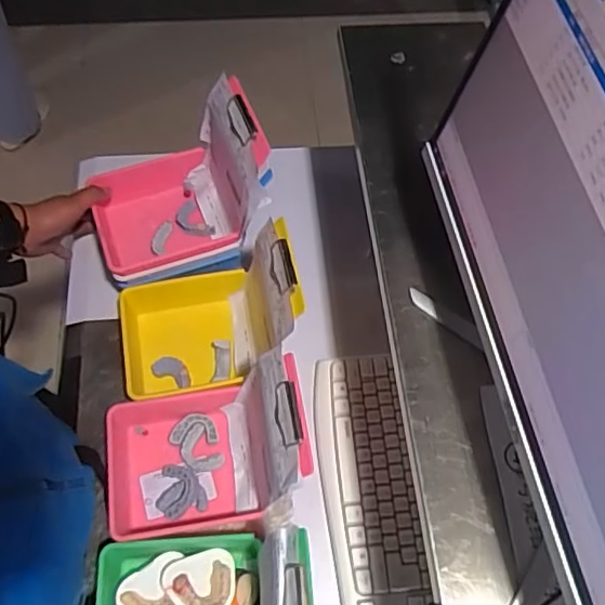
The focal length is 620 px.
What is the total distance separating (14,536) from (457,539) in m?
0.34

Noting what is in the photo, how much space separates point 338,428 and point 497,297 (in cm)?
33.6

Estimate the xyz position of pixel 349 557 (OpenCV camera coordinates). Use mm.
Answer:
(52, 286, 698)

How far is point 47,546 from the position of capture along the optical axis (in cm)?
42.0

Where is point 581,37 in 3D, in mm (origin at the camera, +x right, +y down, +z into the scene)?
(169, -160, 369)

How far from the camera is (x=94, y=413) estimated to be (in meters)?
0.78

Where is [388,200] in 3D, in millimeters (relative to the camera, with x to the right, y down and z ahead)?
(90, -107, 647)

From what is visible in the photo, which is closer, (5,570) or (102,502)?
(5,570)

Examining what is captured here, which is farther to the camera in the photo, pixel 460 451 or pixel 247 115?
pixel 247 115

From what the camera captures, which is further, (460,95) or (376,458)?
(376,458)

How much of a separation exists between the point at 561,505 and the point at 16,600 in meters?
0.36

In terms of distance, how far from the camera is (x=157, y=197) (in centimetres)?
86.0

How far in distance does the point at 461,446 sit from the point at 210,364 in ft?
1.24

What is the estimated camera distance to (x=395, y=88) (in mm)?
761

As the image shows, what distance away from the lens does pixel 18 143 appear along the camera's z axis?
70.21 inches

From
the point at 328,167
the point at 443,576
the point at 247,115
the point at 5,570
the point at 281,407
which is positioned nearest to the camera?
the point at 5,570

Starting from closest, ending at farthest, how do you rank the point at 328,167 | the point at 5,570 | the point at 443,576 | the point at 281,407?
the point at 5,570
the point at 443,576
the point at 281,407
the point at 328,167

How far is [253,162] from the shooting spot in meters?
0.69

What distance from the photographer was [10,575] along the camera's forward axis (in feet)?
1.28

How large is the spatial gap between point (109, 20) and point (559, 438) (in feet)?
7.59

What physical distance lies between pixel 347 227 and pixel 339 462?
0.36 m

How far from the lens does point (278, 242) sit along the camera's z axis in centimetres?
68.6

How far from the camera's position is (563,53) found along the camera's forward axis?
1.261 ft
